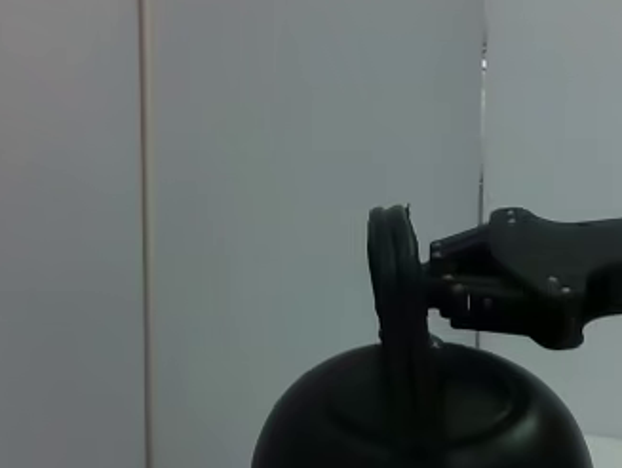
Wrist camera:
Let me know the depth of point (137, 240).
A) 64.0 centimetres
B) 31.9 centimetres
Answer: A)
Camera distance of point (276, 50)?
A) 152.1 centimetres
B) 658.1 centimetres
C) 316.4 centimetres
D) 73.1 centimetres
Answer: D)
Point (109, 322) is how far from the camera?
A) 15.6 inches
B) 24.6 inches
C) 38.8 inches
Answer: B)
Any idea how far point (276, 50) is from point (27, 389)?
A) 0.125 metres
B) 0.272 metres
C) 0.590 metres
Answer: B)
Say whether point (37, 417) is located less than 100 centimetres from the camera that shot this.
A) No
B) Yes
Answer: B)
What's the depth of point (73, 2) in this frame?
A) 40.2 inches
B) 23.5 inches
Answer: B)
